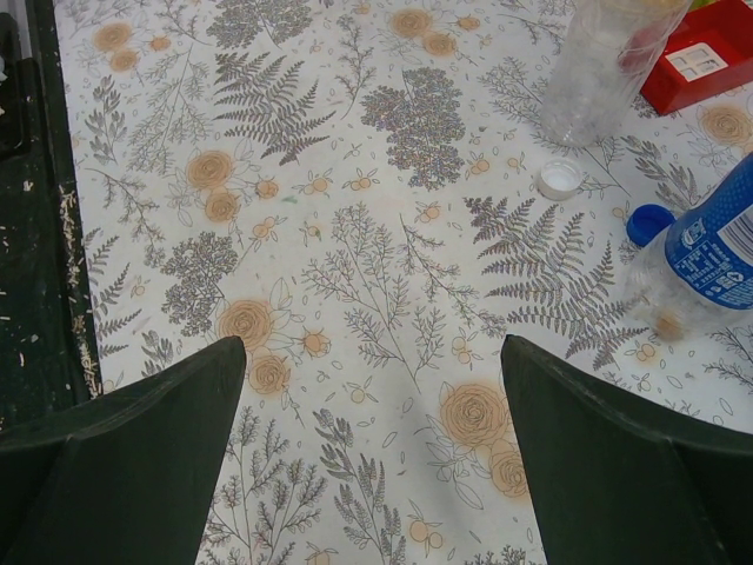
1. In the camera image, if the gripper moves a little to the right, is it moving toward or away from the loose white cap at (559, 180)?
Toward
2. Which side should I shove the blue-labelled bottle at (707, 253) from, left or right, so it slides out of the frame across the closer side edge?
Left
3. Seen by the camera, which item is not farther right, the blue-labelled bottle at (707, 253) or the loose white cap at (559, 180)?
The loose white cap
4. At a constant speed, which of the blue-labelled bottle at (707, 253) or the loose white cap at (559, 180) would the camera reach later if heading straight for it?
The loose white cap
